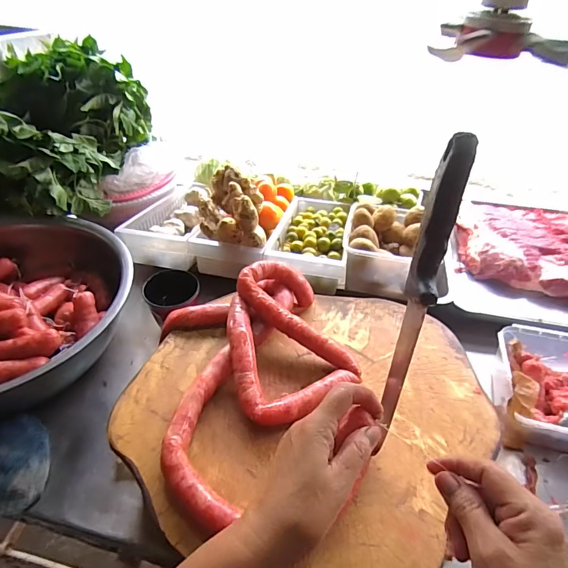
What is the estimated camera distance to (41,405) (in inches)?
21.01

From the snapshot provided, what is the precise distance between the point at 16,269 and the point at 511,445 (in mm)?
799

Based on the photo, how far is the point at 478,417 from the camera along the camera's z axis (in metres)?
0.454

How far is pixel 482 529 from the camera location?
0.265m

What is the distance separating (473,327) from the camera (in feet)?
2.079

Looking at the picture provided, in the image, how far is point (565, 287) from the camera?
0.713m

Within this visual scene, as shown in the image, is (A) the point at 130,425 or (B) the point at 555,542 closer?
(B) the point at 555,542

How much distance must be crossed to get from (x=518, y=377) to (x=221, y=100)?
241.2cm

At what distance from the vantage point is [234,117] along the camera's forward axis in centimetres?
250.6

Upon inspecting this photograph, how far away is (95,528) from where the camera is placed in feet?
1.453

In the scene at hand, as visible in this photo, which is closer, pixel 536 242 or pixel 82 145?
pixel 82 145

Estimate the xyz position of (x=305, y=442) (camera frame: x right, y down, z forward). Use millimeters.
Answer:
(16, 119, 296)

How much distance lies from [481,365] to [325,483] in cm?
44.9

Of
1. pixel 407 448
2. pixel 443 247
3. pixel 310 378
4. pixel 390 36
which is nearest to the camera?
pixel 443 247

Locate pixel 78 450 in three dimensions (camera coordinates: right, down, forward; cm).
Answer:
(-26.6, 21.5, 51.0)

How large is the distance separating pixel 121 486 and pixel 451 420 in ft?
1.311

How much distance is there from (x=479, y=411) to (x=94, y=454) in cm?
47.7

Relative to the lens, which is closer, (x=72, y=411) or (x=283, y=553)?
(x=283, y=553)

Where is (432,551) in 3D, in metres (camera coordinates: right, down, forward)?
(0.132, 0.239, 0.352)

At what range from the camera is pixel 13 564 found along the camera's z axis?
891 mm

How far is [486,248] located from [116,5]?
6.555 feet

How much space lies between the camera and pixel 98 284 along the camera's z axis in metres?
0.674

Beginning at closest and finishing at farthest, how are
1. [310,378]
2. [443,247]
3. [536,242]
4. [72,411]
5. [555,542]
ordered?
[555,542], [443,247], [310,378], [72,411], [536,242]
